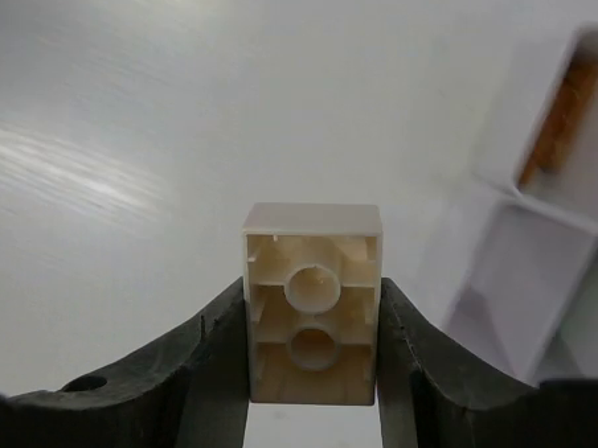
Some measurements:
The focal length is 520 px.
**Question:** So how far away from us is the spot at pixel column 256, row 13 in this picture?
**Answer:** Approximately 0.322 meters.

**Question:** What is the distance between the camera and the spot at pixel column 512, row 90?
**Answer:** The spot at pixel column 512, row 90 sits about 0.327 meters away.

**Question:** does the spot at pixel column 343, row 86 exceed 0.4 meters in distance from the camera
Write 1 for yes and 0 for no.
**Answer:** 0

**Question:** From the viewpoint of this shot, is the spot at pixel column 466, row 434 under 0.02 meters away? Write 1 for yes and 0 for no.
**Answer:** 0

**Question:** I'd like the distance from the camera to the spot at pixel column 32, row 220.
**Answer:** The camera is 0.355 meters from the spot at pixel column 32, row 220.

